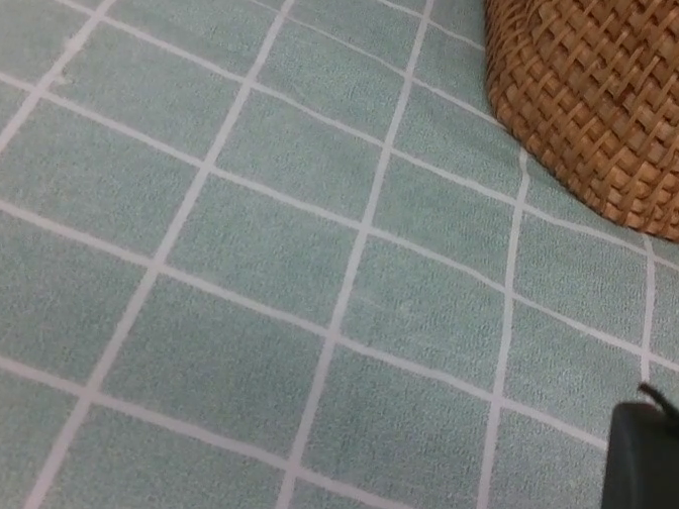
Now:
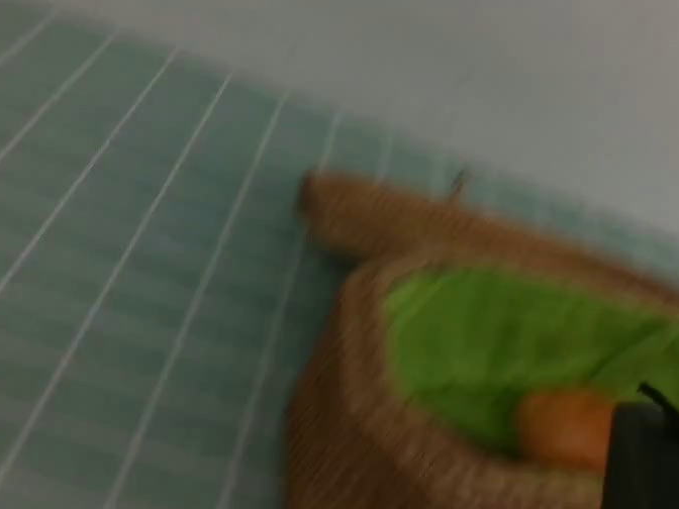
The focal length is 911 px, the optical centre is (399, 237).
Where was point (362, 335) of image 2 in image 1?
out of view
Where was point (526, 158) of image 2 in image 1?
out of view
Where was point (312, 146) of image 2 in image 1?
out of view
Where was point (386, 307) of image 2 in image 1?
out of view
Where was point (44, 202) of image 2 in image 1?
out of view
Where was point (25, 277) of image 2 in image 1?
out of view
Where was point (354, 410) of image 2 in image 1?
out of view
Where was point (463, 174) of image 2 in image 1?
out of view
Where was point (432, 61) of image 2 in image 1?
out of view
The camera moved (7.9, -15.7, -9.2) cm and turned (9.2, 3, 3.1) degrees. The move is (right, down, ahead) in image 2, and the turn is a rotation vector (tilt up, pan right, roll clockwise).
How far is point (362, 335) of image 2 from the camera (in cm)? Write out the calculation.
Match in image 1: out of view, so can't triangulate
Depth ≈ 39.9 cm
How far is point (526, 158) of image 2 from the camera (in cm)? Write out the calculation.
Match in image 1: out of view, so can't triangulate
Depth ≈ 81.5 cm
